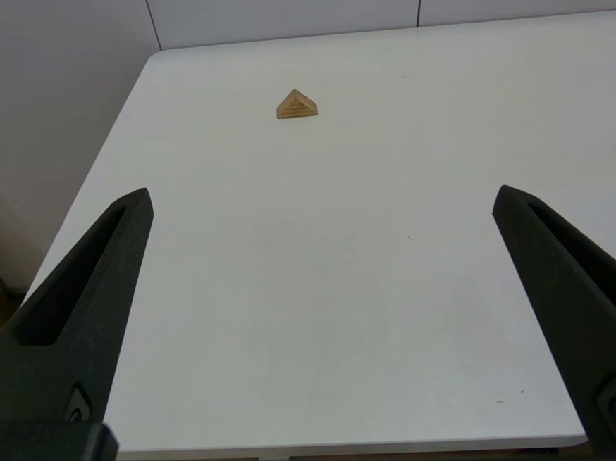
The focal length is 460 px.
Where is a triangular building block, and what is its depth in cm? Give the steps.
Position in the image: (297, 105)
Endpoints: (279, 105), (313, 101)
Size in pixels = √((313 − 279)² + (105 − 101)²) = 34 px
Actual size ≈ 4.0 cm
Depth = focal length × actual size / size in pixels = 460 × 4.0 / 34 = 54.1 cm
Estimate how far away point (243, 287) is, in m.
0.363
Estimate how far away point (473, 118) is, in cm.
50.2
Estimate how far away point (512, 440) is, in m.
0.266
